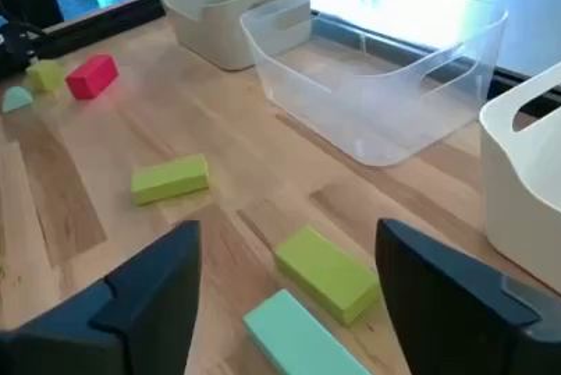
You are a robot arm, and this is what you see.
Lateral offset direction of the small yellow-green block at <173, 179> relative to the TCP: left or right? left
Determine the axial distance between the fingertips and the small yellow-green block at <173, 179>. about 23.3 cm
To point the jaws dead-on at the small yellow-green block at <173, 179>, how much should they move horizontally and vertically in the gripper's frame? left: 7.2 cm, down: 8.4 cm
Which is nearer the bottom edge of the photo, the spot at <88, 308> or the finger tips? the spot at <88, 308>
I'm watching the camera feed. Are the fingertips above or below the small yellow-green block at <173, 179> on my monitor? below
